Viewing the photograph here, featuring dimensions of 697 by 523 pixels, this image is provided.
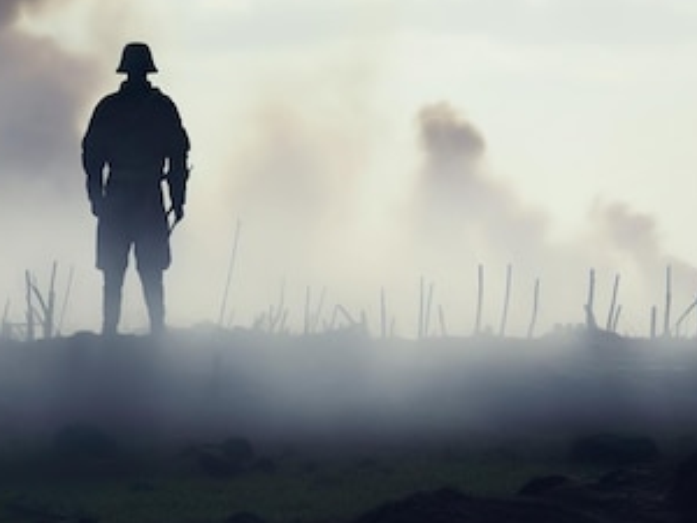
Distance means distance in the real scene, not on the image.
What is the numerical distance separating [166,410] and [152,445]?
202 centimetres

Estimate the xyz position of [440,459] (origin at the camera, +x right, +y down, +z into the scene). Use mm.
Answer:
(841, 1812, 19166)

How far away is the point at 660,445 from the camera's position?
65.0 feet

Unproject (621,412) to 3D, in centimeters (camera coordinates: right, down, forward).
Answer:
(307, 170, 2355)

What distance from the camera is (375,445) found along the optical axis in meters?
20.0

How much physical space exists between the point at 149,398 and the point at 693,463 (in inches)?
368

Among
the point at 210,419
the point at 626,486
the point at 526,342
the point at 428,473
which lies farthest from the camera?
the point at 526,342

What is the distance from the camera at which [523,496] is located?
45.3 feet

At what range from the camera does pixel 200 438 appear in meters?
20.3

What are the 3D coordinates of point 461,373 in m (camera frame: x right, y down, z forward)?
(1.43, 1.41, 26.49)

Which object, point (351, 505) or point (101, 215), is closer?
point (351, 505)

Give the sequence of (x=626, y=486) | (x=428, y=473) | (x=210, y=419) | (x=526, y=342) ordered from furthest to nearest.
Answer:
(x=526, y=342) → (x=210, y=419) → (x=428, y=473) → (x=626, y=486)

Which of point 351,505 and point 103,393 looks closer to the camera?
point 351,505

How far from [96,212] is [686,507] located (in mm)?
10660

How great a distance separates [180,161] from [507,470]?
6.28 m

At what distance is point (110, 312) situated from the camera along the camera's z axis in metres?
23.4

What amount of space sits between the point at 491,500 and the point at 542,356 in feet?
52.4

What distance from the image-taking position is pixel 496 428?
2205 cm

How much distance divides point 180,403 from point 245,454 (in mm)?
3752

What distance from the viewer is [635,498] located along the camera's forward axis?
45.6 feet

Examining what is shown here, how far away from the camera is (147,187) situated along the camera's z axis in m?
22.6

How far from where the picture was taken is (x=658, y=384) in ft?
85.2

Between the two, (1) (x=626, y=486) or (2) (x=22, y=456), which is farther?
(2) (x=22, y=456)
